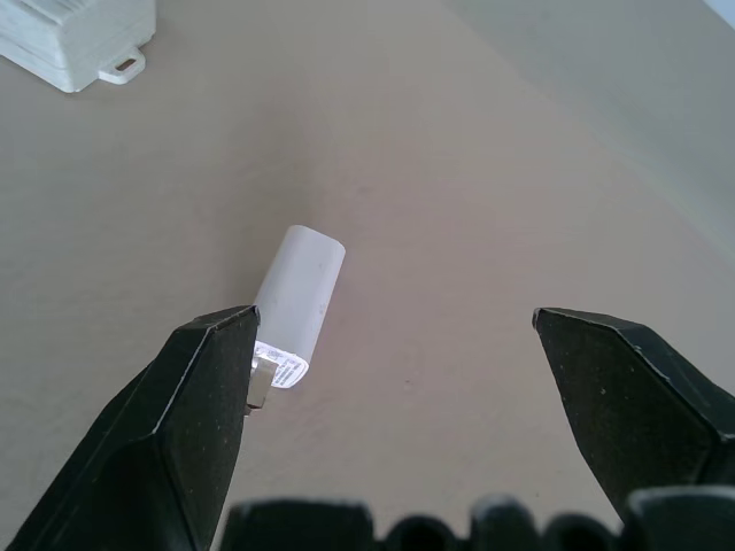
[INFO] range to the spot at 231,385: 3.3 inches
[INFO] Euclidean distance the spot at 231,385 to the spot at 383,404: 3.8 inches
[INFO] camera-to-spot at 21,449 distance: 5.0 inches
